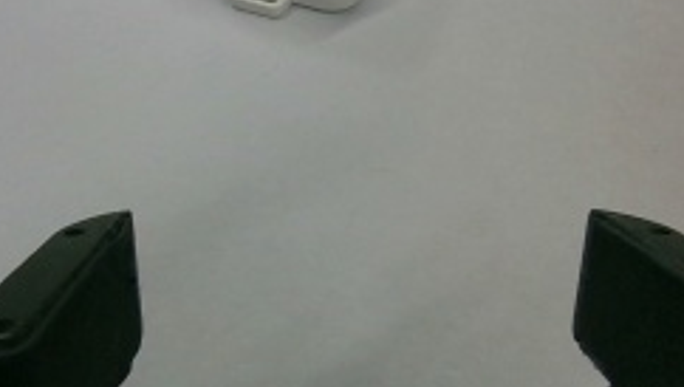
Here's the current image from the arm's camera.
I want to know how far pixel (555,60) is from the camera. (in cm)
22.7
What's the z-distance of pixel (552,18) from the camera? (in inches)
9.4
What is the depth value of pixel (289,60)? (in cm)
22.0
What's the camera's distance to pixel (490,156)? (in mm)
200
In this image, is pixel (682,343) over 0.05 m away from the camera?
Yes.
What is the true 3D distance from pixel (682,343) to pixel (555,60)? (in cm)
16.6
